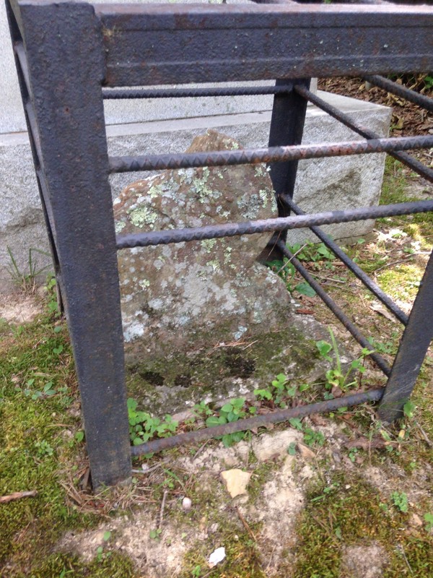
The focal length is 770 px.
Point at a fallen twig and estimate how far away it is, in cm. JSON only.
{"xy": [162, 509], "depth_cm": 120.6}
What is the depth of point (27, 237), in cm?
165.0
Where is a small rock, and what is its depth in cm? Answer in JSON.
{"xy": [274, 444], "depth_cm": 129.7}
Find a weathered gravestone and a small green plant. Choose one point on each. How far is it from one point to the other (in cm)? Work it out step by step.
Weathered gravestone: at (205, 289), depth ≈ 143.3 cm
Small green plant: at (338, 370), depth ≈ 134.6 cm
Offset across the image ≈ 27.3 cm
Depth offset = 143.3 - 134.6 = 8.7 cm
Total distance = √(offset across the image² + depth offset²) = √(27.3² + 8.7²) = 28.7 cm
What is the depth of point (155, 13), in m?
0.89
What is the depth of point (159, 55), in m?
0.92
